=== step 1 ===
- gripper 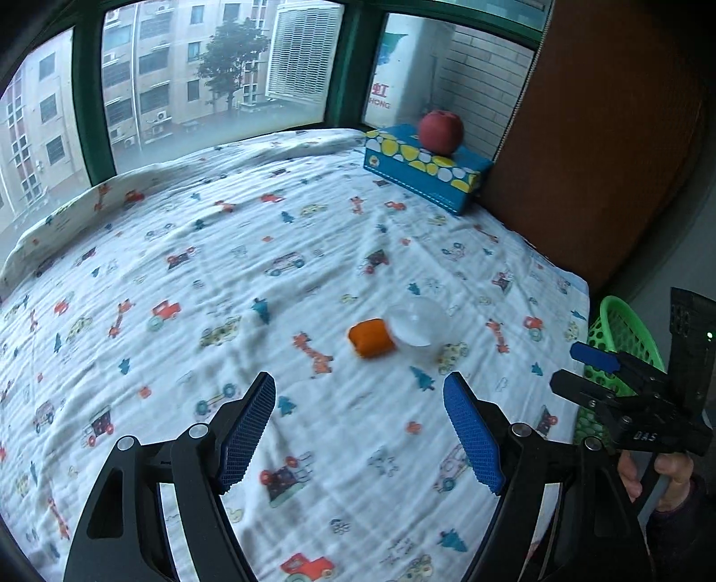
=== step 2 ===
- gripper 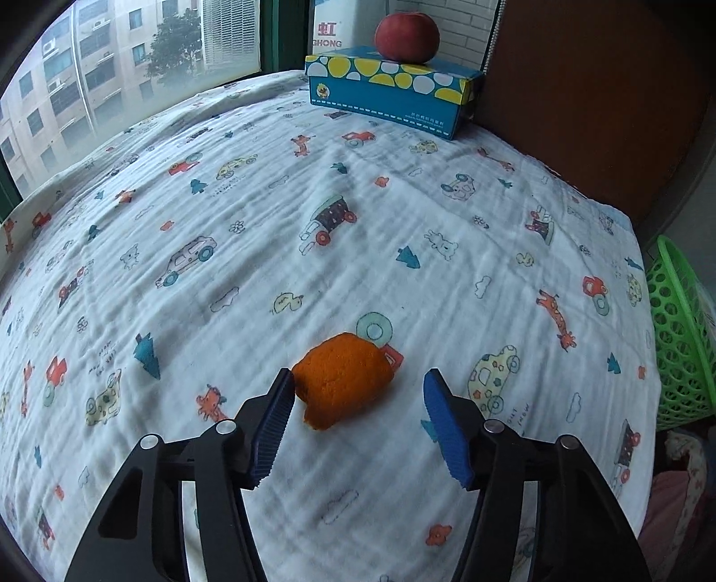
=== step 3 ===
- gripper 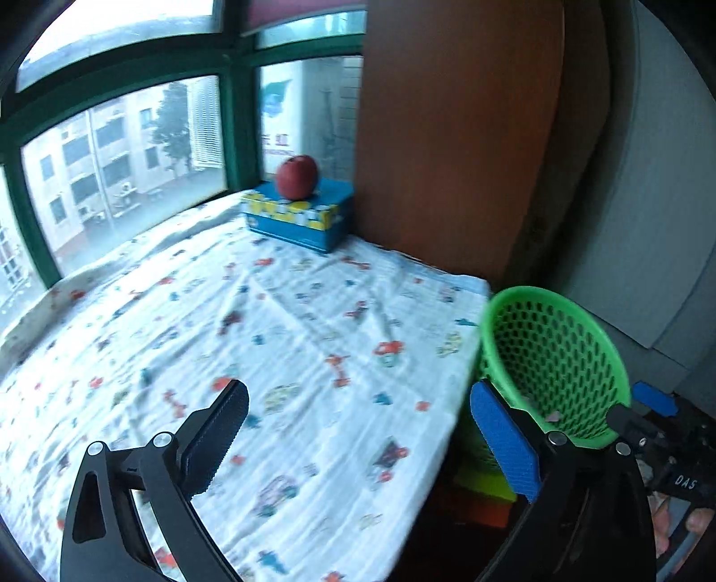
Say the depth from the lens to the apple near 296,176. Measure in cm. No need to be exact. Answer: 45 centimeters
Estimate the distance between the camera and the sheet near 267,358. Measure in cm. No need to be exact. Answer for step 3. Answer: 33 centimeters
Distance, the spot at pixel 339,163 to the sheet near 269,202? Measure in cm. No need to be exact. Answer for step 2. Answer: 8 centimeters
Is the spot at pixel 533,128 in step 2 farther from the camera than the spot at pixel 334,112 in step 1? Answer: no
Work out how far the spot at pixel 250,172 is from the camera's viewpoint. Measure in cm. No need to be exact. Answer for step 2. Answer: 22 centimeters
